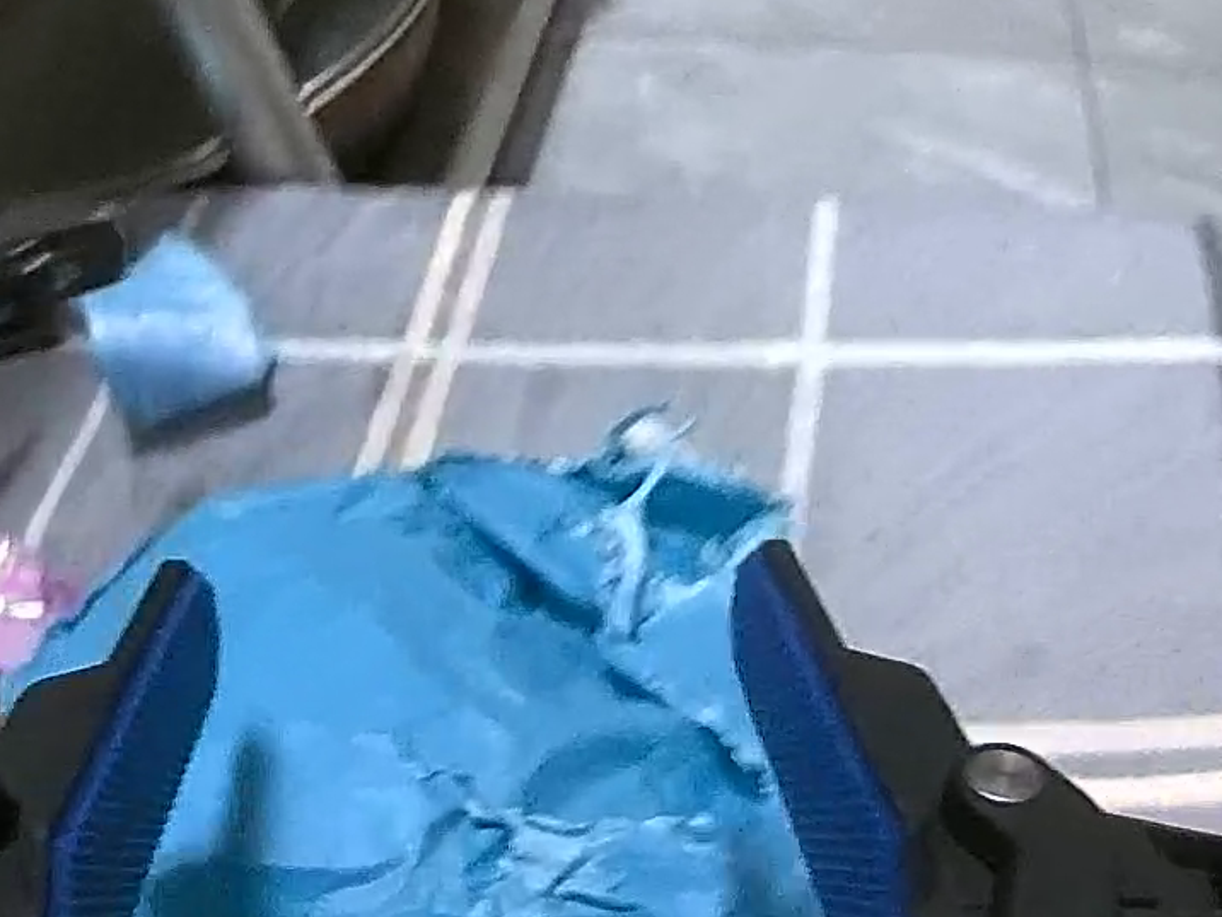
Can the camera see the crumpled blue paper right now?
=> yes
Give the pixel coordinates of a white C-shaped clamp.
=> white C-shaped clamp not found
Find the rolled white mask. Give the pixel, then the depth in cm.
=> rolled white mask not visible
